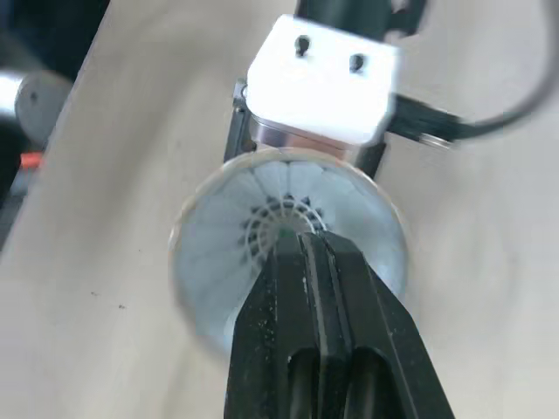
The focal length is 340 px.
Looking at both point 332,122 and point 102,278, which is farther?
point 102,278

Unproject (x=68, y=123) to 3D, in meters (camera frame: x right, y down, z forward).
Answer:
(-0.156, -0.064, 0.248)

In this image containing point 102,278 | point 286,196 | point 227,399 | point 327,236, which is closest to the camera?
point 227,399

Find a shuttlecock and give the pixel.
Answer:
[219, 236]

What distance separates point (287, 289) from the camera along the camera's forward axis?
0.214ft

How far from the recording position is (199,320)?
10.7 centimetres

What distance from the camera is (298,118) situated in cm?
10.9

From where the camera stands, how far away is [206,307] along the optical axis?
4.30 inches

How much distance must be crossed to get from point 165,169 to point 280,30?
151 millimetres

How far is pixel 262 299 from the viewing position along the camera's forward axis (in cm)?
6.7

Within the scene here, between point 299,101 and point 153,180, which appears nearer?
point 299,101

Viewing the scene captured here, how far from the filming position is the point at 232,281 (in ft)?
0.392

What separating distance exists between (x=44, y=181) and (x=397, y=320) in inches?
10.08

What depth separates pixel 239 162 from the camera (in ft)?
0.356

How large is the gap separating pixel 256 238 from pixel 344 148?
0.147 feet

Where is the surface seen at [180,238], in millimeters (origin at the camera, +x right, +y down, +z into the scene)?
(-32, 9, 108)

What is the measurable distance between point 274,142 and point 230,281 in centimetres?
5.1

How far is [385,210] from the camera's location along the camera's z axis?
11.2cm
